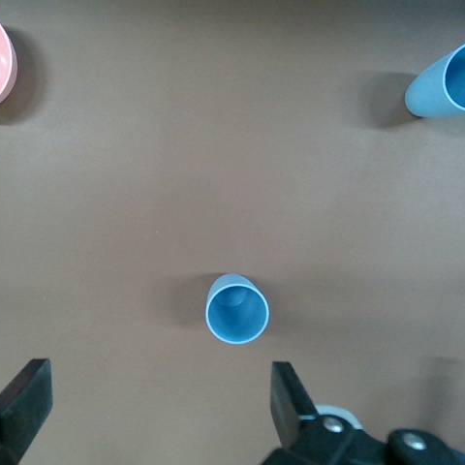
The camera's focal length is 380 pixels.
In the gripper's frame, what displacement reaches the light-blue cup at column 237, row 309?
8.6 centimeters to the right, 9.7 centimeters down, 38.3 centimeters forward
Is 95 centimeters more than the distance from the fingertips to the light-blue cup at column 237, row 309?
yes
